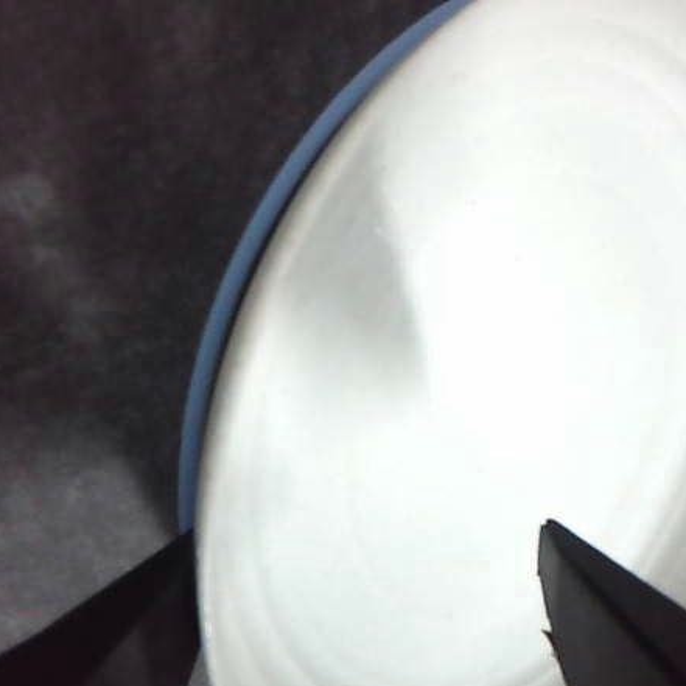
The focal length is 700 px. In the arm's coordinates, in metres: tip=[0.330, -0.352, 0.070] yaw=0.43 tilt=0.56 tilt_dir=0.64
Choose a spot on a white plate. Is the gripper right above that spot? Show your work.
White plate: at (521, 358)
Where the gripper would land: (325, 500)
Gap right in the image ≈ 0.055 m
Gap up in the image ≈ 0.021 m
Image right, in the arm's axes = (cos(yaw), sin(yaw)) = (cos(0.43), sin(0.43)) = (0.909, 0.417)
Image up, in the arm's axes = (-sin(yaw), cos(yaw)) = (-0.417, 0.909)
Move = gap right × image right + gap up × image up = 0.055 × (0.909, 0.417) + 0.021 × (-0.417, 0.909) = (0.041, 0.042) m
New position = tip + move = (0.330, -0.352) + (0.041, 0.042) = (0.371, -0.310) m
Length of the move = √(0.041² + 0.042²) = 0.059 m
Lined up (within 0.02 m)? 0.059 ≥ 0.02, so no
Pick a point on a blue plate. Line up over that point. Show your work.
Blue plate: at (201, 372)
Where the gripper would land: (325, 500)
Gap right in the image ≈ -0.018 m
Gap up in the image ≈ 0.025 m
Image right, in the arm's axes = (cos(yaw), sin(yaw)) = (cos(0.43), sin(0.43)) = (0.909, 0.417)
Image up, in the arm's axes = (-sin(yaw), cos(yaw)) = (-0.417, 0.909)
Move = gap right × image right + gap up × image up = -0.018 × (0.909, 0.417) + 0.025 × (-0.417, 0.909) = (-0.027, 0.015) m
New position = tip + move = (0.330, -0.352) + (-0.027, 0.015) = (0.303, -0.337) m
Length of the move = √((-0.027)² + 0.015²) = 0.031 m
Lined up already (within 0.02 m)? 0.031 ≥ 0.02, so no
